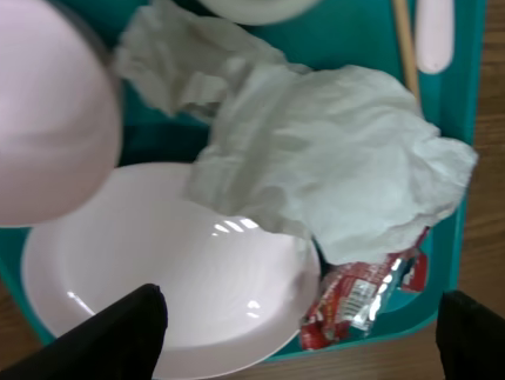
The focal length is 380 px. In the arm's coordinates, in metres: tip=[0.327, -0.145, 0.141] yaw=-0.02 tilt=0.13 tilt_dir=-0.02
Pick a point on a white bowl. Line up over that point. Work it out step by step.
White bowl: at (24, 117)
Spot straight below the gripper: (276, 155)
Gap right in the picture ≈ -0.131 m
Gap up in the picture ≈ 0.007 m
Picture right, in the arm's axes = (cos(yaw), sin(yaw)) = (cos(-0.02), sin(-0.02)) = (1.000, -0.020)
Picture up, in the arm's axes = (-sin(yaw), cos(yaw)) = (0.020, 1.000)
Move = gap right · picture right + gap up · picture up = -0.131 · (1.000, -0.020) + 0.007 · (0.020, 1.000) = (-0.131, 0.010) m
Target = tip + move = (0.327, -0.145) + (-0.131, 0.010) = (0.196, -0.135) m
Distance to move = √((-0.131)² + 0.010²) = 0.131 m
Lined up to begin with (within 0.02 m)? 0.131 ≥ 0.02, so no
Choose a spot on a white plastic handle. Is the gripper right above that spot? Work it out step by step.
White plastic handle: at (436, 22)
Spot straight below the gripper: (276, 155)
Gap right in the picture ≈ 0.090 m
Gap up in the picture ≈ 0.054 m
Picture right, in the arm's axes = (cos(yaw), sin(yaw)) = (cos(-0.02), sin(-0.02)) = (1.000, -0.020)
Picture up, in the arm's axes = (-sin(yaw), cos(yaw)) = (0.020, 1.000)
Move = gap right · picture right + gap up · picture up = 0.090 · (1.000, -0.020) + 0.054 · (0.020, 1.000) = (0.091, 0.052) m
Target = tip + move = (0.327, -0.145) + (0.091, 0.052) = (0.418, -0.093) m
Distance to move = √(0.091² + 0.052²) = 0.105 m
Lined up (within 0.02 m)? 0.105 ≥ 0.02, so no
